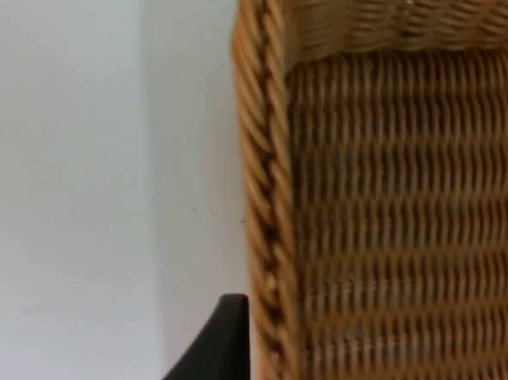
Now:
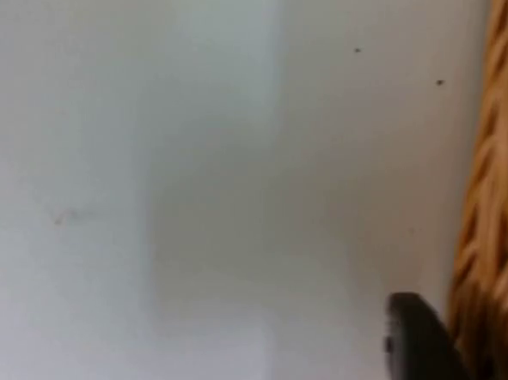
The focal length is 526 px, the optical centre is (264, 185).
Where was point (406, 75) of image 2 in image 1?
[231, 213]
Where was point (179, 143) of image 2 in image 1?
[103, 260]
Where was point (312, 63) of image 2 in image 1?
[177, 211]
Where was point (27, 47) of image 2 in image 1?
[20, 215]
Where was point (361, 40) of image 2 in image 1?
[203, 197]
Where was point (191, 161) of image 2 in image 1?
[110, 269]
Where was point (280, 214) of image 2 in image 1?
[165, 297]
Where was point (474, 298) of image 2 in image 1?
on the gripper
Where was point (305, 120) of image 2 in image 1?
[176, 241]
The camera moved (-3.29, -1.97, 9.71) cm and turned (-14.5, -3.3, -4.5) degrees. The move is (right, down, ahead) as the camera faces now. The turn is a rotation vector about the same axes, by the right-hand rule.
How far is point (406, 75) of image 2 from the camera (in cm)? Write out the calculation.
In image 1: (231, 213)
Lens distortion: small
Corrected for the turn = (231, 213) rotated by (14.5, 3.3, 4.5) degrees = (264, 77)
Parallax in x = 264 - 406 = -142 px
Pixels from centre = 264 - 264 = 0 px
Depth = (focal length × move right - pixels from centre × move ahead) / parallax = (526 × (-3.29) - 0 × 9.71) / (-142) = (-1730.54 - 0) / (-142) = -1730.54 / (-142) = 12.2 cm
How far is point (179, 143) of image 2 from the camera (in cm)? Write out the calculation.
In image 1: (103, 260)
Lens distortion: small
Corrected for the turn = (103, 260) rotated by (14.5, 3.3, 4.5) degrees = (136, 115)
Parallax in x = 136 - 179 = -43 px
Pixels from centre = 136 - 264 = -128 px
Depth = (focal length × move right - pixels from centre × move ahead) / parallax = (526 × (-3.29) - (-128) × 9.71) / (-43) = (-1730.54 - (-1242.88)) / (-43) = -487.66 / (-43) = 11.3 cm
